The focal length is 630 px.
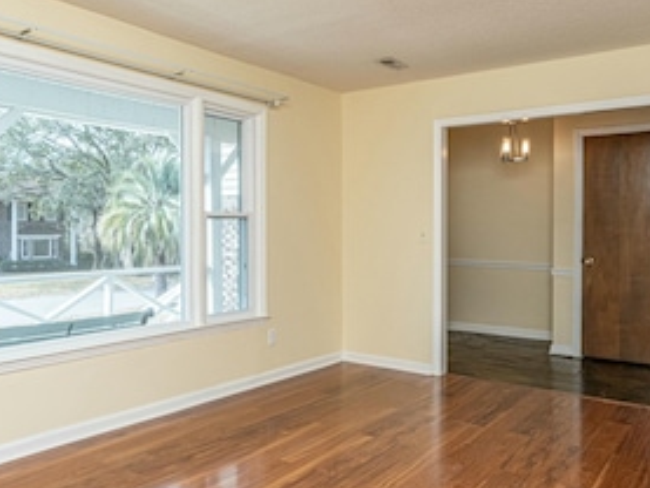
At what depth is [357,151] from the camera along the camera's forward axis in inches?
230

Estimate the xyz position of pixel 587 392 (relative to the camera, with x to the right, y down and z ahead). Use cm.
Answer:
(196, 114, 500)

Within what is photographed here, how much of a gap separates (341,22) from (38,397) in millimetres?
2814

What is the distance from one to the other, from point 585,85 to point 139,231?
334cm

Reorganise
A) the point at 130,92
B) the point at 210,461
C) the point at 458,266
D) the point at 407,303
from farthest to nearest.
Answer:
the point at 458,266 > the point at 407,303 > the point at 130,92 > the point at 210,461

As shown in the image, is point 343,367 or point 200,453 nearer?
point 200,453

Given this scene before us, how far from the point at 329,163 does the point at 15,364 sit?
3.34m

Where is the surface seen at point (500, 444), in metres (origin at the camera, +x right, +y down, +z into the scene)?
(0.99, 1.16, 3.72)

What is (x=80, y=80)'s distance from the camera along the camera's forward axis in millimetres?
3597

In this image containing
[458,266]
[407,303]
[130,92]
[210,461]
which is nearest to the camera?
[210,461]

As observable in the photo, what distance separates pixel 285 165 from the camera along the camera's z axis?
5200mm

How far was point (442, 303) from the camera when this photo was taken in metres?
5.47

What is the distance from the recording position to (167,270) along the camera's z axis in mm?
4302

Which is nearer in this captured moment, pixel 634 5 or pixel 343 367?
pixel 634 5

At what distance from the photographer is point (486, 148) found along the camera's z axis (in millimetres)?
7600

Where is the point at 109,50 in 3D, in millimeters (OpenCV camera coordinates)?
(-1296, -1145, 3620)

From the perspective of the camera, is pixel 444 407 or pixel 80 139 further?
pixel 444 407

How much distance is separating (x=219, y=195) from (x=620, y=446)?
306 cm

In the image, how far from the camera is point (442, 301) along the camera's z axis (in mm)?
5472

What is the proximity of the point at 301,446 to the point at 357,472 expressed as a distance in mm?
458

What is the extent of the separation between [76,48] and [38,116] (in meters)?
0.44

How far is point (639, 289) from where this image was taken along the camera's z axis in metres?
6.12

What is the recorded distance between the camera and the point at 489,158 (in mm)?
7613
